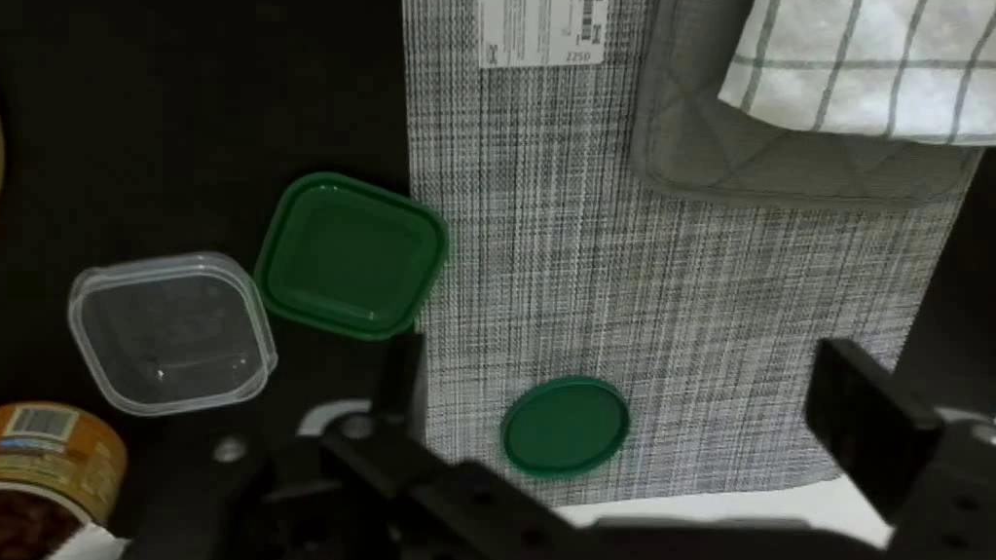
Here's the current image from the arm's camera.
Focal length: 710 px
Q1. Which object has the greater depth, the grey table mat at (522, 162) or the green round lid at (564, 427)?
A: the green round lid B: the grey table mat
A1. A

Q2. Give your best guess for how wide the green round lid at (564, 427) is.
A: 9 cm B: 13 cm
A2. A

